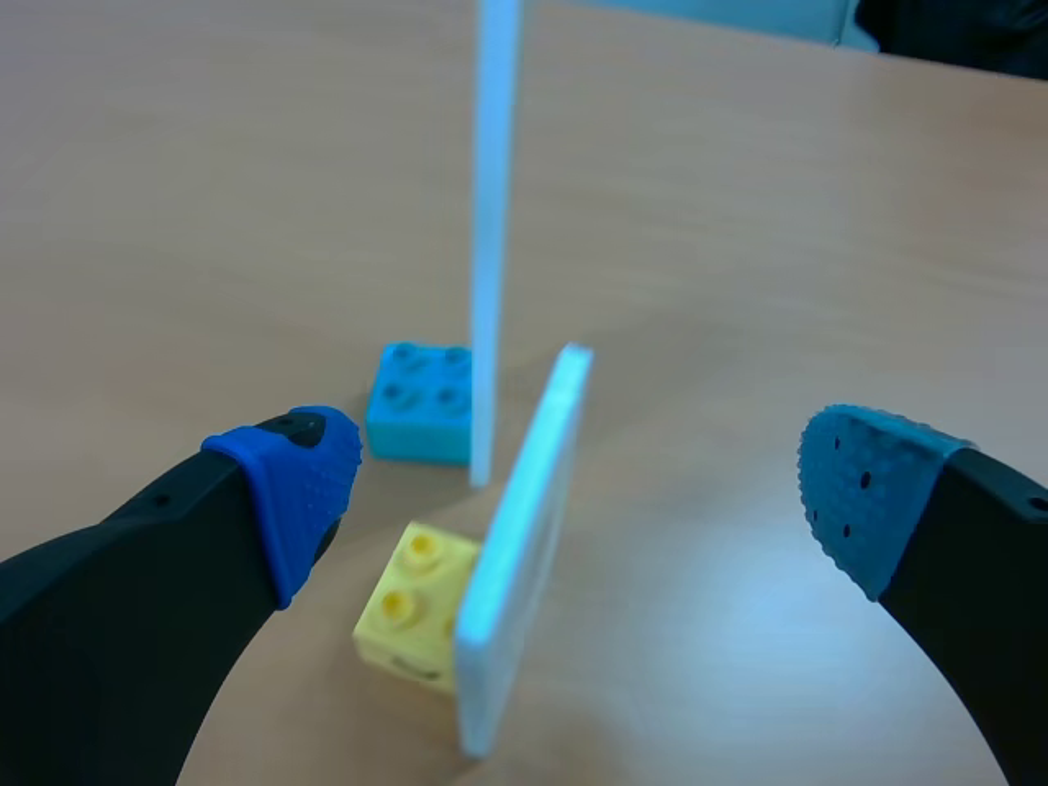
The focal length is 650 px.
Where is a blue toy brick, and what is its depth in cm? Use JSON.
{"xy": [418, 402], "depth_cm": 17.6}
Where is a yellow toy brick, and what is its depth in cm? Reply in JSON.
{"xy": [408, 623], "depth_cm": 14.6}
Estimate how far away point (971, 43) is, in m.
0.61
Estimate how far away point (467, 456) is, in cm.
18.2
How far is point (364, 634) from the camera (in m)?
0.15
